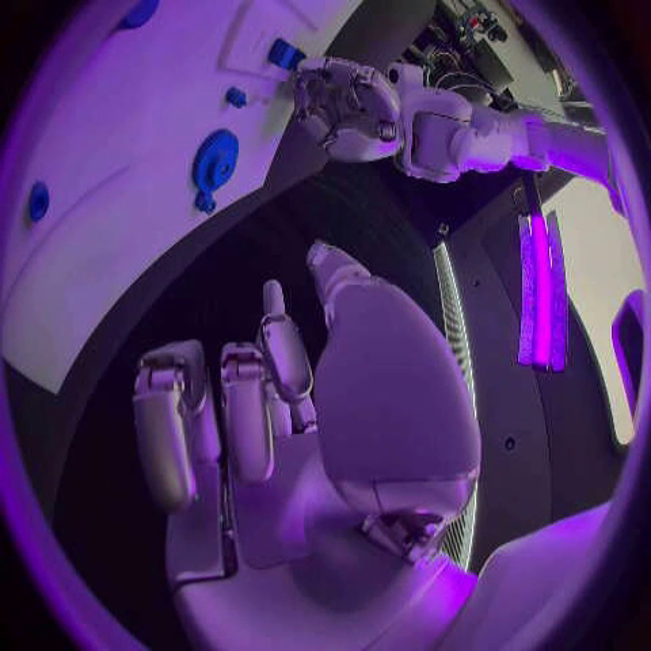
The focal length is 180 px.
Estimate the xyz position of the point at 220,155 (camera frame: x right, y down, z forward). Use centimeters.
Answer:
(-10.3, -13.9, 13.7)

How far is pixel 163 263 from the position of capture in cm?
17.8

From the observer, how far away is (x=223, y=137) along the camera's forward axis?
12.7 centimetres

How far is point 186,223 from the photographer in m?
0.173

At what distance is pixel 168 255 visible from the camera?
0.595 feet

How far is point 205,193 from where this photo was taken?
15.9 centimetres

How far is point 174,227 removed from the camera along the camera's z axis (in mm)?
155

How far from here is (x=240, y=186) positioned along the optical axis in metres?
0.237

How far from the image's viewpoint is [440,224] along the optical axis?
217.1 centimetres

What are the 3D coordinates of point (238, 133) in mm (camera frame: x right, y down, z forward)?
(-96, -176, 151)

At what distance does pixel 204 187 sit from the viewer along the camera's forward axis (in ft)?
0.490
